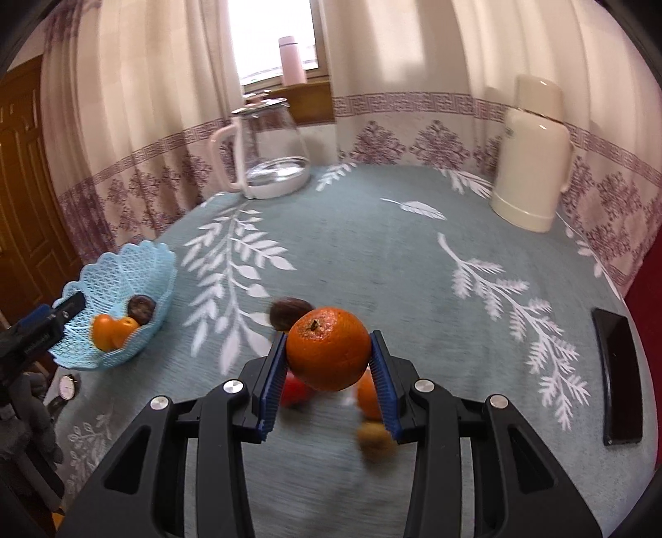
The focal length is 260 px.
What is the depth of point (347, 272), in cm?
28.4
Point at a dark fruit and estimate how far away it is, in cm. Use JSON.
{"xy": [286, 311], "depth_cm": 20.8}
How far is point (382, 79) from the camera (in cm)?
45.5
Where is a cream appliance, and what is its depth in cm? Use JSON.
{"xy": [538, 180], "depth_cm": 26.4}
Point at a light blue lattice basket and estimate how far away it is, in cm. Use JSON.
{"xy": [143, 267], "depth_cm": 30.0}
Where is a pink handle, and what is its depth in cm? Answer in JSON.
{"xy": [226, 131], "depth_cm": 38.9}
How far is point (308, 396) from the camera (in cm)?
17.6
